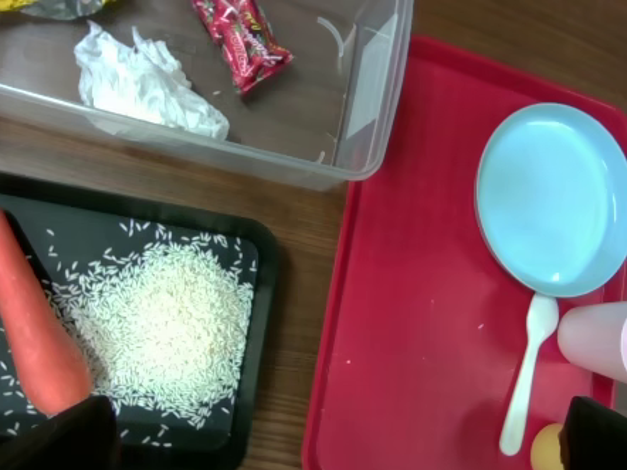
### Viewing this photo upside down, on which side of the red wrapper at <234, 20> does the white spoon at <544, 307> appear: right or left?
Left.

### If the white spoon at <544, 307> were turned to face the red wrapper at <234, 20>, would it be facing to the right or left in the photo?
Left.

